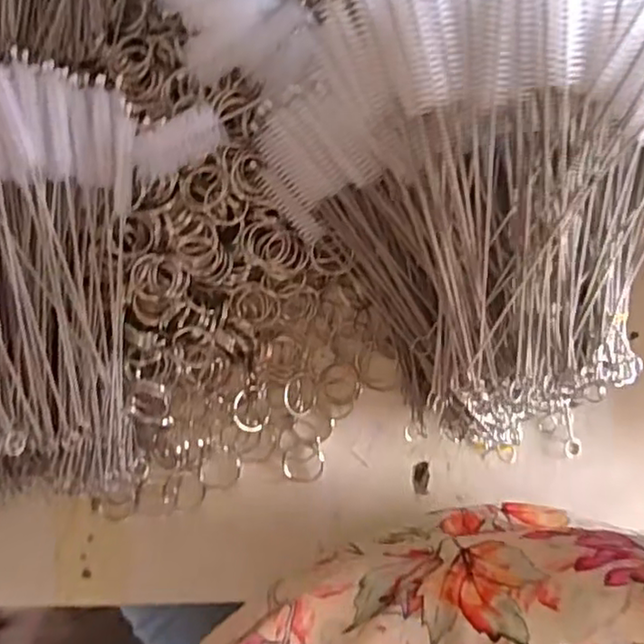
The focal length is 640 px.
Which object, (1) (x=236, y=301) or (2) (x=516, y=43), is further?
(1) (x=236, y=301)

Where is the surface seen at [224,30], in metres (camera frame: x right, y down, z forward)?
(-0.050, -0.148, 0.305)

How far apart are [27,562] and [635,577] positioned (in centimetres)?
33.8

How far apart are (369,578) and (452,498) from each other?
123mm

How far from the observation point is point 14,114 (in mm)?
303

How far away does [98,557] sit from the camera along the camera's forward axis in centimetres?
40.7

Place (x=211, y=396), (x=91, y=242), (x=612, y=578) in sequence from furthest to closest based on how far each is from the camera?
(x=211, y=396), (x=91, y=242), (x=612, y=578)

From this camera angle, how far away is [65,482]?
0.374 m

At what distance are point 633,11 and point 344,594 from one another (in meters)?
0.268

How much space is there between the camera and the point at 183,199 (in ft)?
1.131

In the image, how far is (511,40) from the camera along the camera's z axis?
0.835 ft

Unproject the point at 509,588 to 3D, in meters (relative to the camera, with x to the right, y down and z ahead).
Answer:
(0.070, 0.097, 0.254)

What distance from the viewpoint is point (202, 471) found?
0.392 m

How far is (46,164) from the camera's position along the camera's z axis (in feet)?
1.046

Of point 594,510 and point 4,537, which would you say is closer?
point 594,510

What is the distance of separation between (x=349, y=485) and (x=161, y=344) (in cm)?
13.6

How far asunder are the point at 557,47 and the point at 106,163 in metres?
0.225

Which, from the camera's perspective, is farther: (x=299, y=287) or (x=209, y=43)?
(x=299, y=287)

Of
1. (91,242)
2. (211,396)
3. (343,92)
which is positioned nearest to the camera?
(343,92)

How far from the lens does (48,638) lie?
0.878 m

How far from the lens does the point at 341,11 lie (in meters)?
0.257

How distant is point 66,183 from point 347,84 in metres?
0.160

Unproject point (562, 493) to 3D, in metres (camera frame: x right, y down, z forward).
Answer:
(0.135, 0.093, 0.375)
